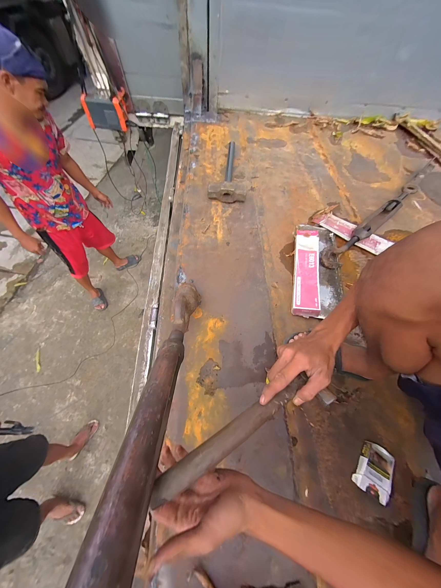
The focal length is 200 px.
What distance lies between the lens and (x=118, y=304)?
1812mm

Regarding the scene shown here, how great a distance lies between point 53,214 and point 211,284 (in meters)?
1.114

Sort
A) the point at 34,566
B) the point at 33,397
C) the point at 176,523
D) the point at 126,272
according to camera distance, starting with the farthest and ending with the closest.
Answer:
the point at 126,272, the point at 33,397, the point at 34,566, the point at 176,523

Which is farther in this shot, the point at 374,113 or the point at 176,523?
the point at 374,113

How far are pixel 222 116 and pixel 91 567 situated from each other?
1.551m

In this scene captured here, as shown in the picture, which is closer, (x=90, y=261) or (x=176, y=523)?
(x=176, y=523)

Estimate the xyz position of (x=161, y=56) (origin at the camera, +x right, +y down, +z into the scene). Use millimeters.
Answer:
(-295, -1200, 997)

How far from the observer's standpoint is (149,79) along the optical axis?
3.642 ft

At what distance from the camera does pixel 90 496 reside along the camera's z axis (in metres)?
1.170

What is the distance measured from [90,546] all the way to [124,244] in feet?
7.740

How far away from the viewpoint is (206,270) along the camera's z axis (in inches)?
26.38

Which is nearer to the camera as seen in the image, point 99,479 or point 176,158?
point 176,158

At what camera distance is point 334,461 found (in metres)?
0.441

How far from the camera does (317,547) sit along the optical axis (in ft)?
0.756

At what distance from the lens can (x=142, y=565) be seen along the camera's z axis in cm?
37.1

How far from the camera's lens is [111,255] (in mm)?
1832

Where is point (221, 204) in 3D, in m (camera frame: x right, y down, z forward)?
(0.006, -0.369, 0.819)

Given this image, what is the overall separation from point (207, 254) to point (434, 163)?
3.878ft

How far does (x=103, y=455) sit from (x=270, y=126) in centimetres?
222.6

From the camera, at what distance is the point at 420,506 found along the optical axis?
0.400 m

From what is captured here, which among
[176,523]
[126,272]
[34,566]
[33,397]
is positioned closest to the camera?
[176,523]

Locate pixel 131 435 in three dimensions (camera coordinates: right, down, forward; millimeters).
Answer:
(-87, 138, 192)

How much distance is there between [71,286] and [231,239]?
187.5 centimetres
